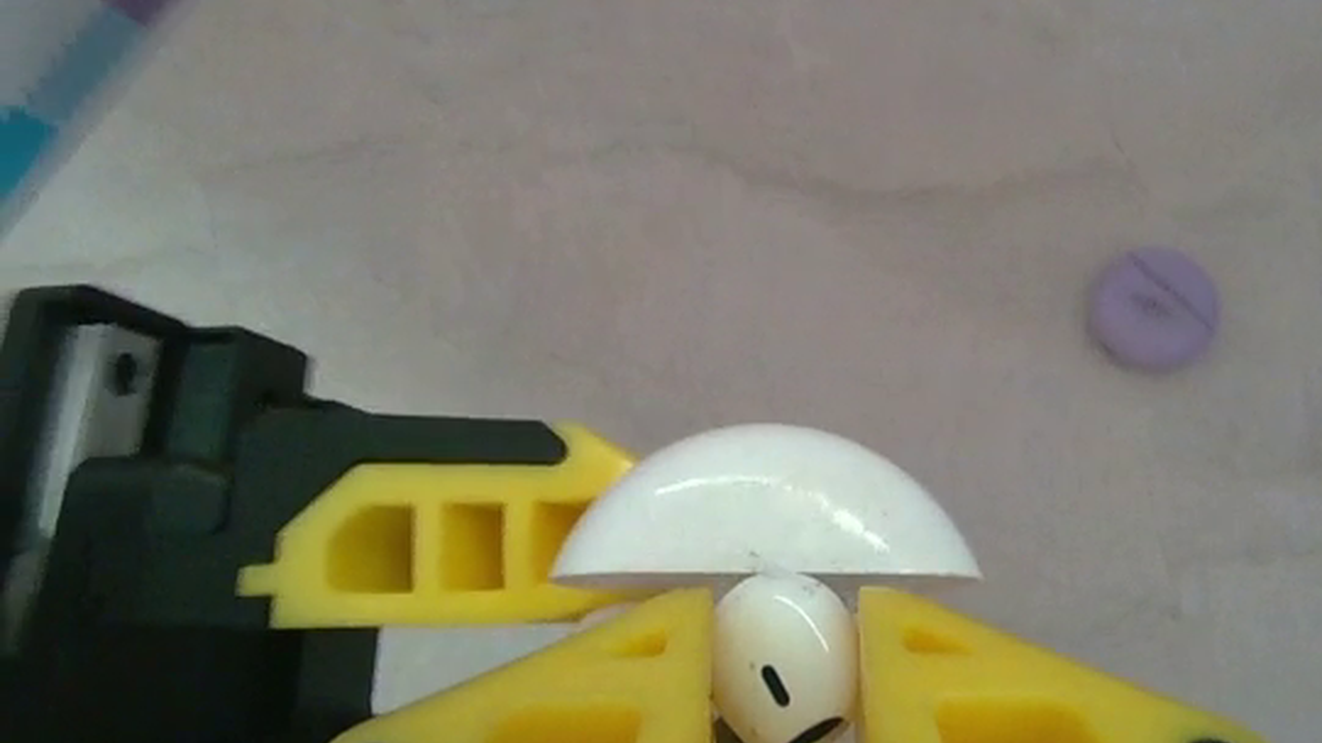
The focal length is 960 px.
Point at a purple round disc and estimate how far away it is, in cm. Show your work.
Position in the image: (1154, 299)
Opposite edges: (1091, 309), (1218, 309)
Apparent size = 1218 − 1091 = 127 px
True size ≈ 4.9 cm
Distance from the camera = focal length × true size / apparent size = 960 × 4.9 / 127 = 37.0 cm
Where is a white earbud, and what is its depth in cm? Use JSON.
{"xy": [785, 646], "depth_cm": 8.6}
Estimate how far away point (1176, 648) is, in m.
0.36
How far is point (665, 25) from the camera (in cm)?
50.3
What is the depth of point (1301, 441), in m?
0.38
